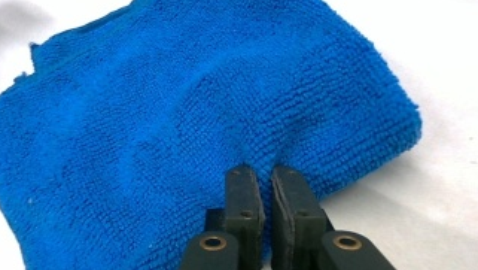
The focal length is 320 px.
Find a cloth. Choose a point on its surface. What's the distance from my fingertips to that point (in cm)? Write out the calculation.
Where the fingertips would meet: pixel (258, 188), depth ≈ 11.2 cm
Cloth: pixel (210, 81), depth ≈ 11.9 cm
Forward = object depth − fingertip depth = 11.9 − 11.2 = 0.7 cm
Right of the fingertips ≈ -1.7 cm
Down from the fingertips ≈ -3.9 cm
Straight-line distance = √(forward² + right² + down²) = √(0.7² + (-1.7)² + (-3.9)²) = 4.3 cm
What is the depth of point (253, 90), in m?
0.10
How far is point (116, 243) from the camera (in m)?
0.10
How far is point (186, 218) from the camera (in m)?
0.09
